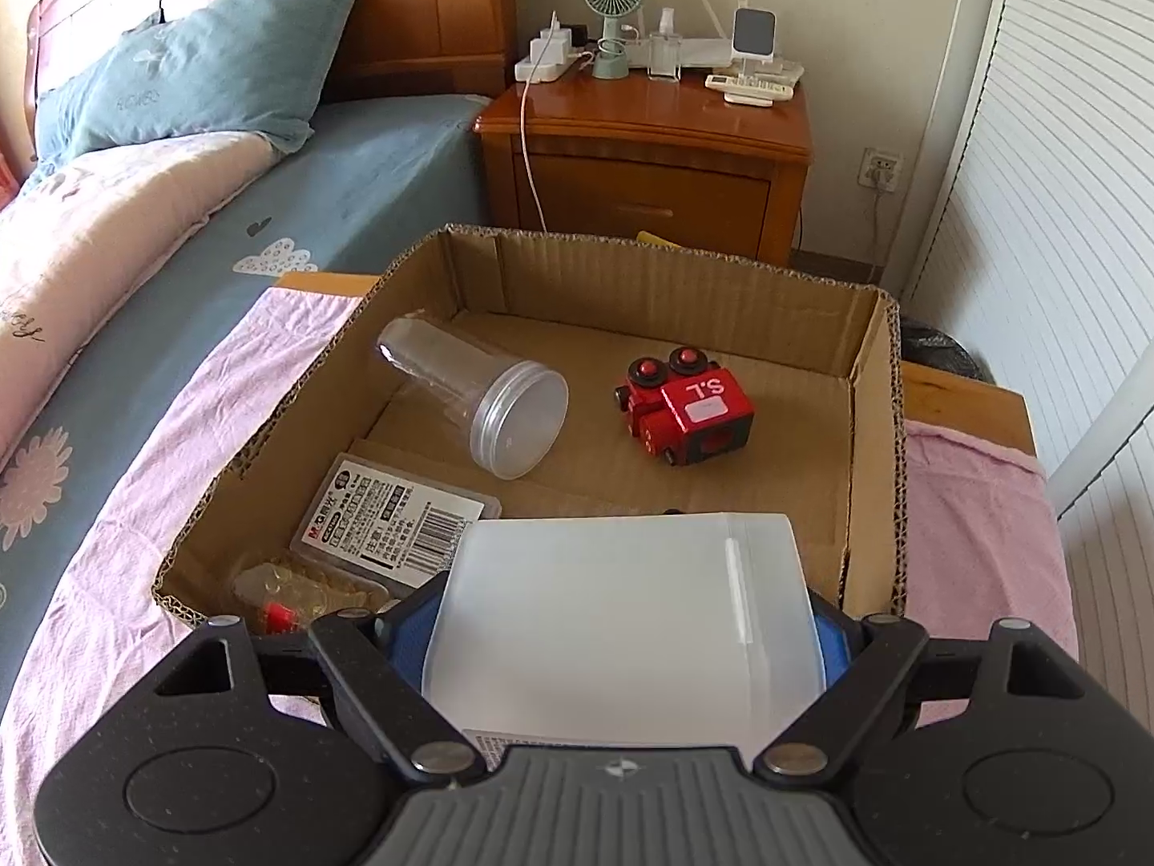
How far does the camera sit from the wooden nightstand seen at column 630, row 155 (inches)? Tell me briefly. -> Looks like 30.1 in.
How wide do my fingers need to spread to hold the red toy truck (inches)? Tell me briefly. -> Best guess: 2.1 in.
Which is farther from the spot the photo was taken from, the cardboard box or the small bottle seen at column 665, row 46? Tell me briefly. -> The small bottle, by depth.
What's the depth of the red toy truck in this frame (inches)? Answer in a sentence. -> It's about 10.5 in away.
